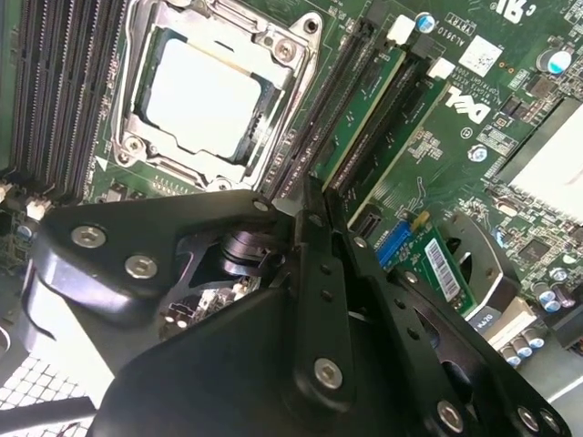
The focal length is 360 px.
Estimate how far from the lens the barcode sticker at (441, 259) is. I need it in inches. 5.7 inches
Estimate how far from the lens point (292, 157) is. I need it in inches. 6.8 inches
Estimate how far from the lens point (285, 320) is. I need it in inches. 3.2 inches
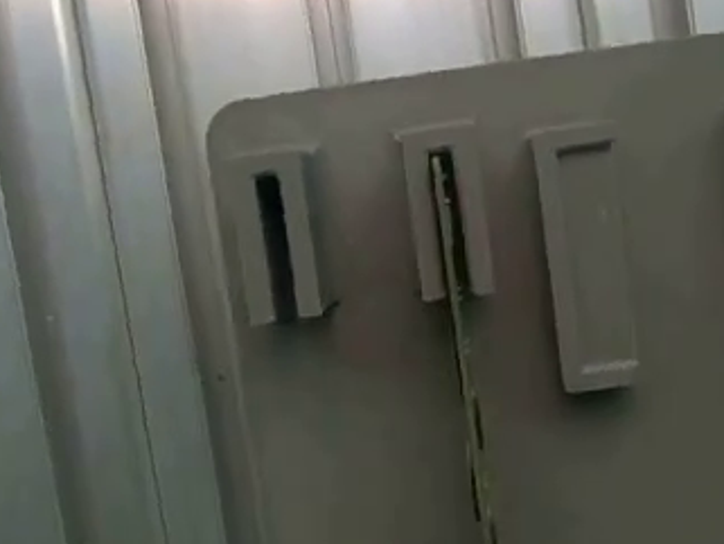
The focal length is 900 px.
Estimate how far from the lens point (62, 479) is. I need it in inches. 8.7 inches
Estimate how far from the lens the grey holder tray at (666, 479) is. I need it in inches. 8.2 inches
Estimate how far from the lens point (637, 86) is. I need it in inches. 7.9 inches
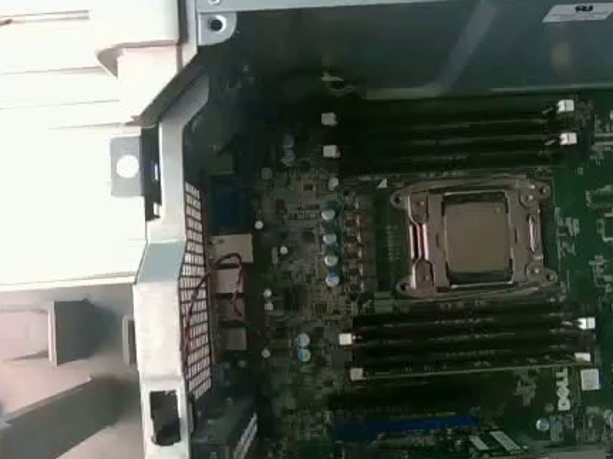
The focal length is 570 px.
Estimate how far from the lens the grey holder tray at (19, 446) is. I need it in inches. 9.8 inches
Estimate how far from the lens point (420, 0) is. I need it in inches. 8.5 inches
Estimate how far from the lens point (499, 209) is. I need it in inches. 13.7 inches
